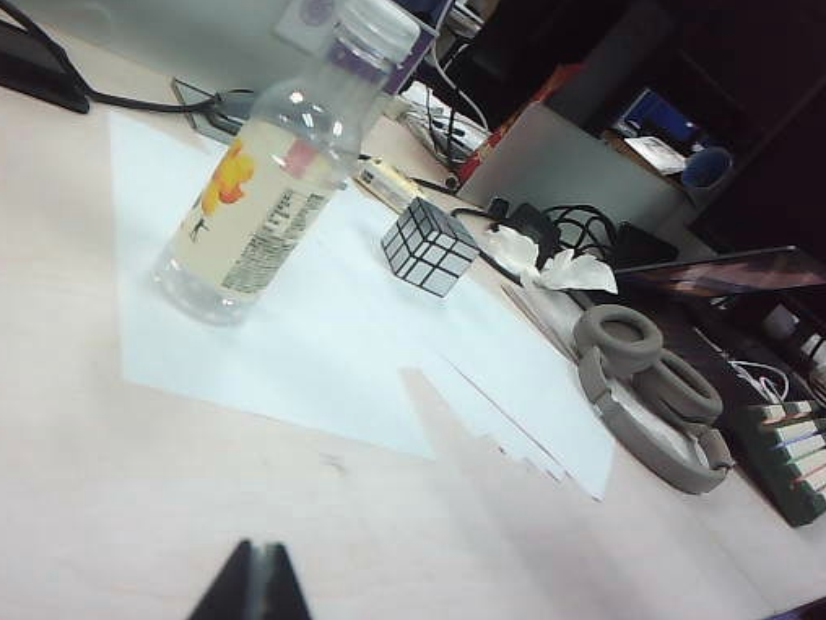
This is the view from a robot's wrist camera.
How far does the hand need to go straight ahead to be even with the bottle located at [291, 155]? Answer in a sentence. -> The remaining forward travel before the fingers are even with the bottle located at [291, 155] is 29.6 cm.
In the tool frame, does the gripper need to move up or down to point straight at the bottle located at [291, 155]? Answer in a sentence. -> To aim directly at the bottle located at [291, 155], the end effector must shift, in its own frame, down.
